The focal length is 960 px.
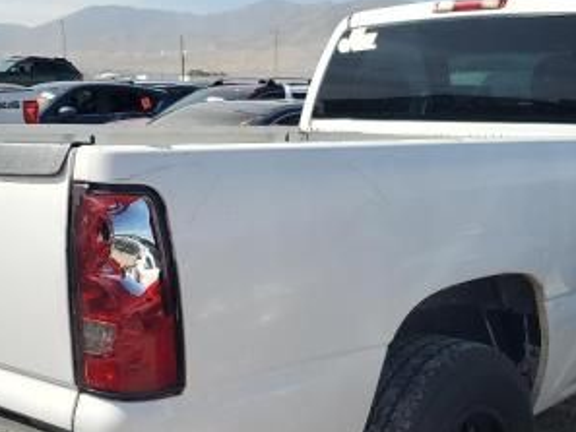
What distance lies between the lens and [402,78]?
4.29 m

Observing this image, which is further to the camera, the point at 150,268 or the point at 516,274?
the point at 516,274

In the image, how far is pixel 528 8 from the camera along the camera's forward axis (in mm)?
3982

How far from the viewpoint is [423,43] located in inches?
167

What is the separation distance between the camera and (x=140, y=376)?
195cm

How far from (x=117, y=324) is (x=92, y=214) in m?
0.23

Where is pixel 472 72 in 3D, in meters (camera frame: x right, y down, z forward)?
(0.78, -0.60, 4.08)

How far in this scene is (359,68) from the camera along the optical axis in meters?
4.48

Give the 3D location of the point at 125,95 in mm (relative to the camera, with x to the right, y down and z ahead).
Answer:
(-2493, -1832, 14842)

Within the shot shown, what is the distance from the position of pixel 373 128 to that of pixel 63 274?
2.48 meters

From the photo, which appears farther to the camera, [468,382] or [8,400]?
[468,382]

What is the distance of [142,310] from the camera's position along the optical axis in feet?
6.38

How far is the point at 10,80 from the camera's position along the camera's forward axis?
2599 cm

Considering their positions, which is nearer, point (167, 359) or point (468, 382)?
point (167, 359)

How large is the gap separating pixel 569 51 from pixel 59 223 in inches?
102

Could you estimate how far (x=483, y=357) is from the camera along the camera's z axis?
270 centimetres

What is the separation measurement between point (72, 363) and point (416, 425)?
948mm

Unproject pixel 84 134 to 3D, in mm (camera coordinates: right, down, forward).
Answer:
(-644, -256, 3062)

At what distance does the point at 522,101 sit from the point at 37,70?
25.6 meters

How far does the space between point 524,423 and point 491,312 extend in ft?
1.57

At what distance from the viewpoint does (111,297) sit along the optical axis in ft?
6.39
